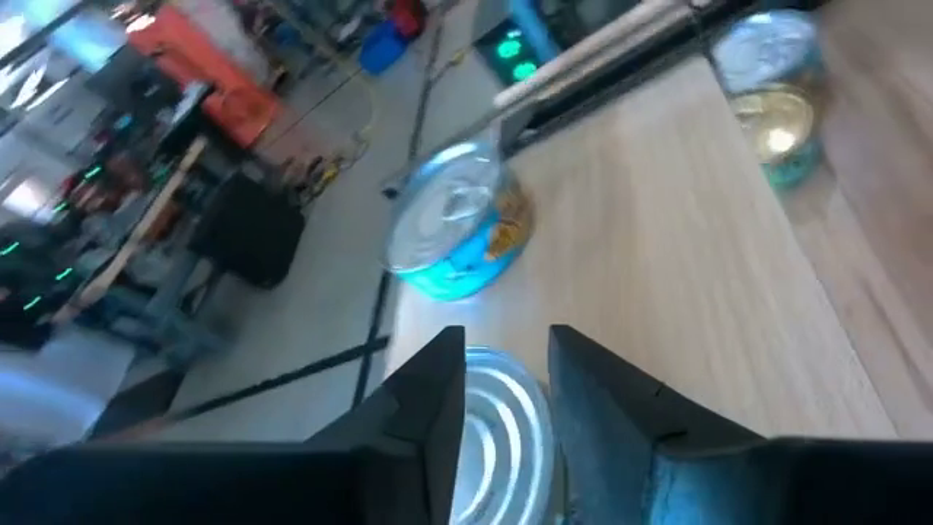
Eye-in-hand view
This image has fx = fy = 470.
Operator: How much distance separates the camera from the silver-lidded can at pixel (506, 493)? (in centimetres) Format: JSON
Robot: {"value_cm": 13.3}
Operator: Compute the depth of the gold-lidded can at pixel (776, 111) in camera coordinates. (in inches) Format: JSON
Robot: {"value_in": 12.7}
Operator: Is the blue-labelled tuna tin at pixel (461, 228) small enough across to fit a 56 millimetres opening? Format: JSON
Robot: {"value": false}
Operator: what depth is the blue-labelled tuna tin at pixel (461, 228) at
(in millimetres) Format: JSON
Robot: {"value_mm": 221}
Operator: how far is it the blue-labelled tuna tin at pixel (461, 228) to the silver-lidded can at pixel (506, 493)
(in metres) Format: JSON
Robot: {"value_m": 0.121}
